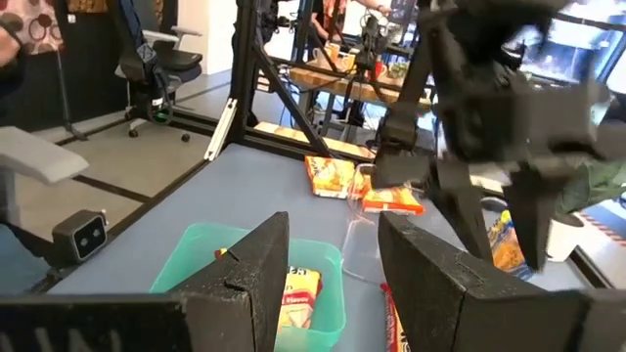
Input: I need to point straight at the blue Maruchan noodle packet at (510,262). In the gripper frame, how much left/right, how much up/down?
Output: right: 239 mm, then down: 186 mm
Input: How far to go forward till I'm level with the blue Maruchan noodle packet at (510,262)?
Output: 235 mm
